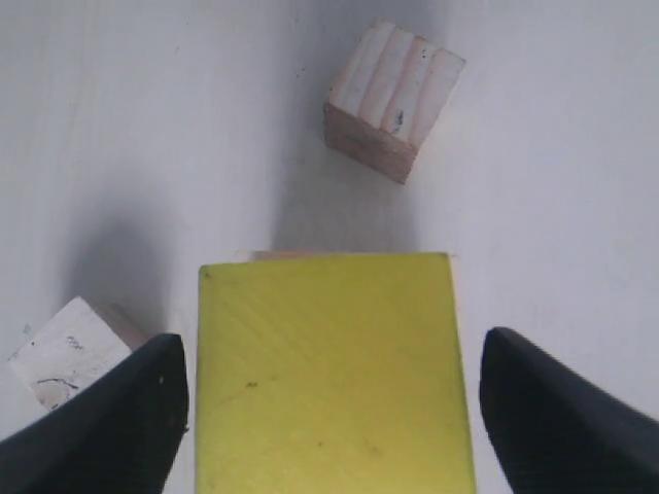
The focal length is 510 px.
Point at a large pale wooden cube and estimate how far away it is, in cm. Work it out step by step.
Pixel: (387, 98)
Endpoints: (355, 160), (418, 37)
Span in pixels = √((418 - 355)² + (160 - 37)²) = 138 px
Physical span ≈ 6.8 cm
Depth = focal length × physical span / span in pixels = 510 × 6.8 / 138 = 25.1 cm
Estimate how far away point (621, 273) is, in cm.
25.9
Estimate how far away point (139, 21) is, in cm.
30.3
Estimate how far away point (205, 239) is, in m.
0.27
